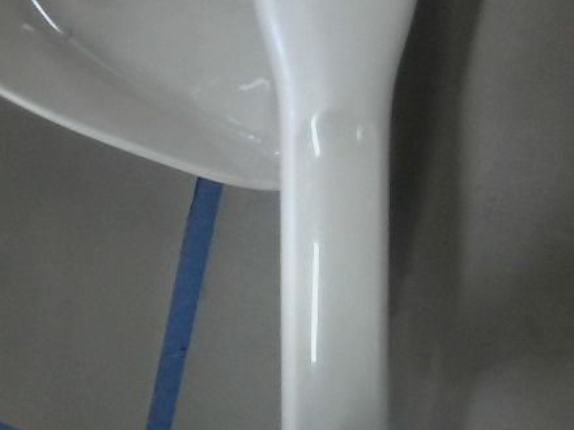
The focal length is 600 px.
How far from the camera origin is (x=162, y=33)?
0.20 meters

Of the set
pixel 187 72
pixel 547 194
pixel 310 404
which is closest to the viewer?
pixel 310 404

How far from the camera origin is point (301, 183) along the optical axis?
5.17 inches

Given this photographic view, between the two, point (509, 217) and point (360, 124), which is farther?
point (509, 217)

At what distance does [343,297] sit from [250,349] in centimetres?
9.1

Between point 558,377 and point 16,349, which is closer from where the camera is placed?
point 558,377

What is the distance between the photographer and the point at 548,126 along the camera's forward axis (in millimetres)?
175

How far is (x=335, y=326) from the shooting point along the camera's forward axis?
129 mm

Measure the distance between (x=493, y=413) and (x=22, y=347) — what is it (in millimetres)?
178

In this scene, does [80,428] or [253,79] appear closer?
[253,79]

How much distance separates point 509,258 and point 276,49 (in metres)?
0.10

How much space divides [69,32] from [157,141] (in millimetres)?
58

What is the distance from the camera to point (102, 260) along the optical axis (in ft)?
0.73

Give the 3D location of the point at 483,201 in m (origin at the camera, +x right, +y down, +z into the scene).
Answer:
(0.059, -0.004, 0.183)

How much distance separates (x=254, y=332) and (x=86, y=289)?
66 mm

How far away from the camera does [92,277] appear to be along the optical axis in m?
0.22

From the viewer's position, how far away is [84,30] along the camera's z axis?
0.676 ft

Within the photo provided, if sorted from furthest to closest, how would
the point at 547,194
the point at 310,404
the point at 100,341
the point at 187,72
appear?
the point at 100,341
the point at 187,72
the point at 547,194
the point at 310,404

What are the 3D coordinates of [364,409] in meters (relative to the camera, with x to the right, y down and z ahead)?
(0.017, 0.042, 0.129)

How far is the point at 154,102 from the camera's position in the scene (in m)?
0.20

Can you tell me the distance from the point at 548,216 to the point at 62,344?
0.18 m

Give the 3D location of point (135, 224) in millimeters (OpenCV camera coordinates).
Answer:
(-54, 3, 215)

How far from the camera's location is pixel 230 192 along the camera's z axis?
0.670ft
